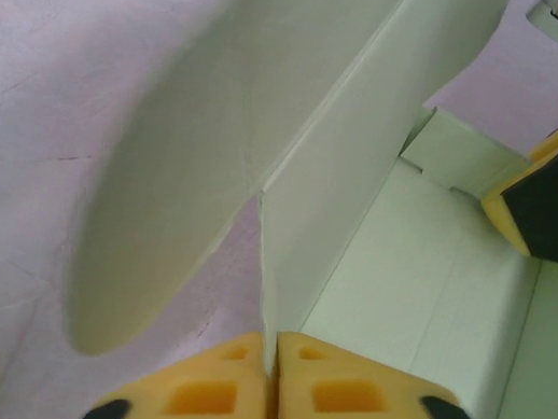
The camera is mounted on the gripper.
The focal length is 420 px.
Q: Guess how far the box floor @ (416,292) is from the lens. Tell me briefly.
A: That's 216 millimetres.
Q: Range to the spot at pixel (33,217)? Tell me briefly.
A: It's roughly 205 millimetres from the lens.
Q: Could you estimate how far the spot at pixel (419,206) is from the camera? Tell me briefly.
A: Roughly 236 millimetres from the viewpoint.
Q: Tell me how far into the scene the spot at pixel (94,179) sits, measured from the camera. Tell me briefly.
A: About 218 millimetres from the camera.
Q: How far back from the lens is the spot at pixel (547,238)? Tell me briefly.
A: Maybe 200 millimetres.
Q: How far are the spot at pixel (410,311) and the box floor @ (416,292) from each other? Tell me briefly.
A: 11 millimetres
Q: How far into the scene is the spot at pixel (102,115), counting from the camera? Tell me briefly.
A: That's 234 millimetres.
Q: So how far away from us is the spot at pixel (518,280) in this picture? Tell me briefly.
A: The spot at pixel (518,280) sits about 228 millimetres away.
